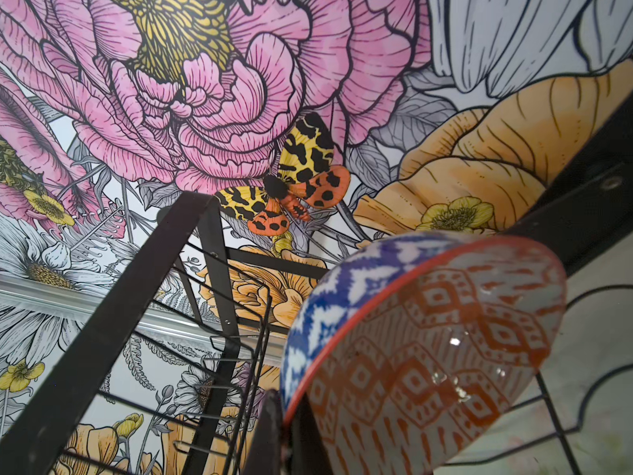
### Find which of the surface at <428, 36> and the dish rack at <110, 329> lies farther from the camera. Answer in a sentence.
Depth comparison of the surface at <428, 36> and the dish rack at <110, 329>: the farther is the surface at <428, 36>.

### What is the distance between the camera and the surface at <166, 80> (centimeters)? Answer in a sentence.
Judging by eye, the surface at <166, 80> is 20.5 centimetres from the camera.

### Which object lies further away from the lens, the surface at <480, 197> or the surface at <81, 212>? Answer in a sentence.
Of the surface at <480, 197> and the surface at <81, 212>, the one sitting further away is the surface at <81, 212>.

### The dish rack at <110, 329> to the surface at <428, 36>, how far (centimeters)? Answer in a sentence.
The actual distance between the dish rack at <110, 329> and the surface at <428, 36> is close to 21.9 centimetres.

### Is the surface at <359, 220> at less than 40 centimetres from the camera?
Yes.

